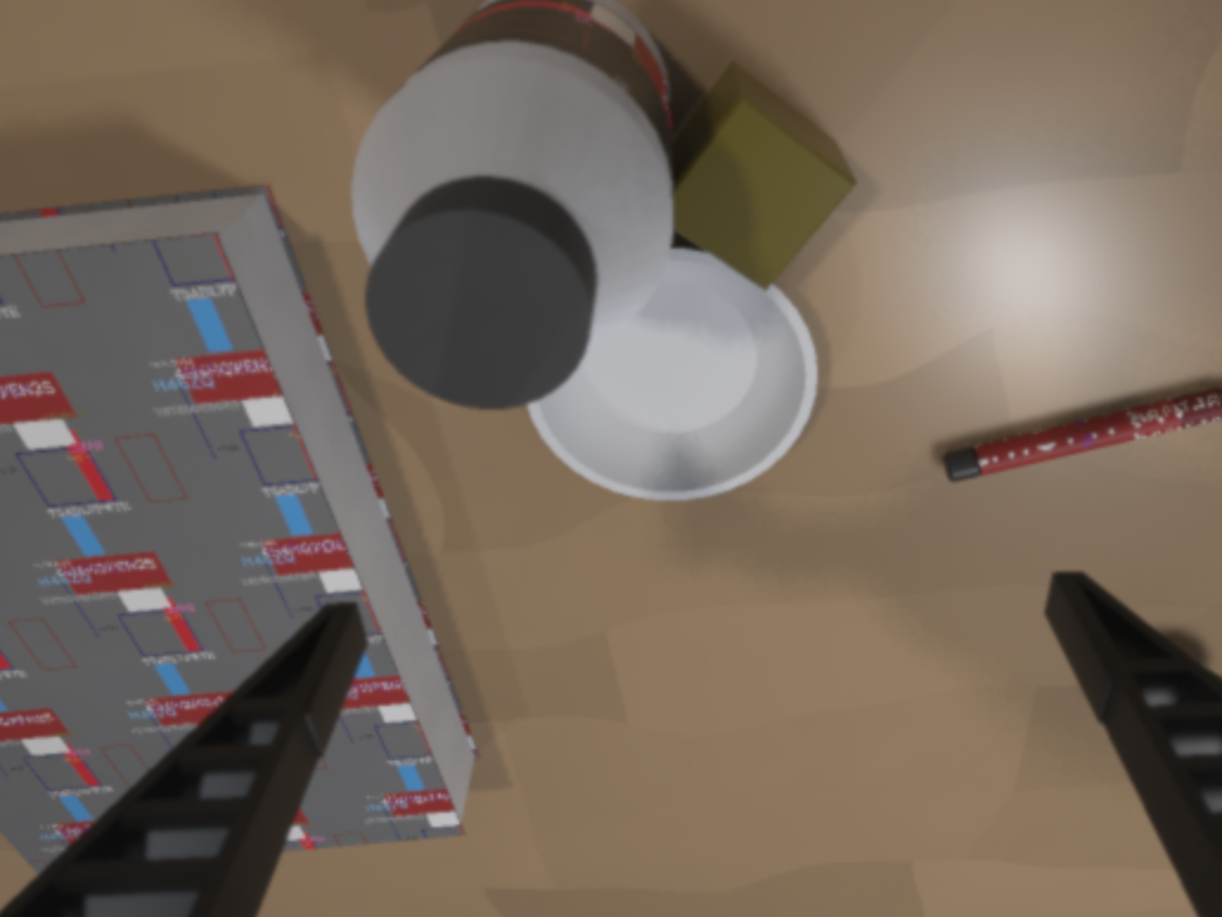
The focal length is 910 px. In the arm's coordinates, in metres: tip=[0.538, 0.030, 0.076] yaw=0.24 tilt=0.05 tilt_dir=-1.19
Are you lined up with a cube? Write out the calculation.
Cube: at (754, 178)
Going straight down, the gripper lands at: (688, 265)
Offset right in the picture ≈ 0.015 m
Offset up in the picture ≈ 0.028 m
Picture right, in the arm's axes = (cos(yaw), sin(yaw)) = (cos(0.24), sin(0.24)) = (0.971, 0.238)
Picture up, in the arm's axes = (-sin(yaw), cos(yaw)) = (-0.238, 0.971)
Move = offset right × picture right + offset up × picture up = 0.015 × (0.971, 0.238) + 0.028 × (-0.238, 0.971) = (0.008, 0.031) m
Goal = tip + move = (0.538, 0.030) + (0.008, 0.031) = (0.546, 0.061) m
Length of the move = √(0.008² + 0.031²) = 0.032 m
Lined up (within 0.02 m)? 0.032 ≥ 0.02, so no
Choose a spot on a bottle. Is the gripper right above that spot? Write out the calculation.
Bottle: at (517, 195)
Going straight down, the gripper lands at: (688, 265)
Offset right in the picture ≈ -0.022 m
Offset up in the picture ≈ 0.052 m
Picture right, in the arm's axes = (cos(yaw), sin(yaw)) = (cos(0.24), sin(0.24)) = (0.971, 0.238)
Picture up, in the arm's axes = (-sin(yaw), cos(yaw)) = (-0.238, 0.971)
Move = offset right × picture right + offset up × picture up = -0.022 × (0.971, 0.238) + 0.052 × (-0.238, 0.971) = (-0.034, 0.045) m
Goal = tip + move = (0.538, 0.030) + (-0.034, 0.045) = (0.504, 0.075) m
Length of the move = √((-0.034)² + 0.045²) = 0.056 m
Lined up (within 0.02 m)? 0.056 ≥ 0.02, so no
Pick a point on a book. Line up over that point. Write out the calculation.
Book: at (72, 498)
Going straight down, the gripper lands at: (688, 265)
Offset right in the picture ≈ -0.161 m
Offset up in the picture ≈ -0.048 m
Picture right, in the arm's axes = (cos(yaw), sin(yaw)) = (cos(0.24), sin(0.24)) = (0.971, 0.238)
Picture up, in the arm's axes = (-sin(yaw), cos(yaw)) = (-0.238, 0.971)
Move = offset right × picture right + offset up × picture up = -0.161 × (0.971, 0.238) + (-0.048) × (-0.238, 0.971) = (-0.145, -0.085) m
Goal = tip + move = (0.538, 0.030) + (-0.145, -0.085) = (0.393, -0.055) m
Length of the move = √((-0.145)² + (-0.085)²) = 0.168 m
Lined up before moving (within 0.02 m)? 0.168 ≥ 0.02, so no
